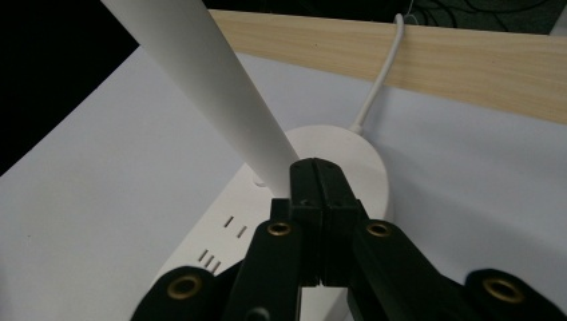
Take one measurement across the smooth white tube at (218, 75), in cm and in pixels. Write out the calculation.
Real size ≈ 2.0 cm
Opposite edges: (192, 99), (237, 59)
Size in pixels = √((237 − 192)² + (99 − 59)²) = 60 px
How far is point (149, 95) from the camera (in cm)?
36.7
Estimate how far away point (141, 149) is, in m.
0.310
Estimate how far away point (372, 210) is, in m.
0.149
